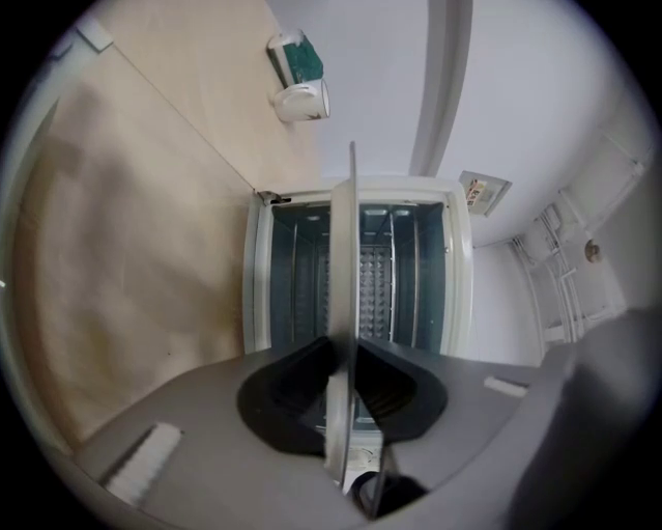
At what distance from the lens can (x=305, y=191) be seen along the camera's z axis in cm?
17.1

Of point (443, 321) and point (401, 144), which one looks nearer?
point (443, 321)

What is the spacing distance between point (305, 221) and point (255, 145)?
0.136 meters

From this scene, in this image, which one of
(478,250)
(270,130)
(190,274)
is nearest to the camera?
(190,274)

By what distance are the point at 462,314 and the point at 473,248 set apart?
6.737 ft

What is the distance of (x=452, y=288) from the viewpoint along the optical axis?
14.6cm

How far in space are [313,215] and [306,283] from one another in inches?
7.75

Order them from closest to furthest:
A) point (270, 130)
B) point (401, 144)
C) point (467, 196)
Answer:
point (270, 130), point (401, 144), point (467, 196)

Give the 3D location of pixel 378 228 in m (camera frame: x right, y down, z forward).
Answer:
(0.084, -0.064, 0.265)

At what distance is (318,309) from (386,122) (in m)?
1.127

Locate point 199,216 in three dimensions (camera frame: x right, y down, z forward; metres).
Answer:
(-0.119, -0.044, 0.114)

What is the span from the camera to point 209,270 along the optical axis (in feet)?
0.421

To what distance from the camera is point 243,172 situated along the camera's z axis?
16.7cm

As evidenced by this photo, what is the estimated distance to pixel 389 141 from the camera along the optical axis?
853mm

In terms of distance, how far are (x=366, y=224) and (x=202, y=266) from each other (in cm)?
22.5

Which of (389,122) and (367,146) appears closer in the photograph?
(389,122)

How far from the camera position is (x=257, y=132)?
177mm

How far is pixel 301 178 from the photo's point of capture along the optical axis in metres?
0.371

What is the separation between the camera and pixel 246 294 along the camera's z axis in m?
0.149

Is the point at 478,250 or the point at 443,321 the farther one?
the point at 478,250

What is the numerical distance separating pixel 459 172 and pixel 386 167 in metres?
0.534

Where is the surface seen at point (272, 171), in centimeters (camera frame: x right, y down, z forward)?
(-9.9, -15.9, 23.5)

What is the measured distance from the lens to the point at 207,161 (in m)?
0.112
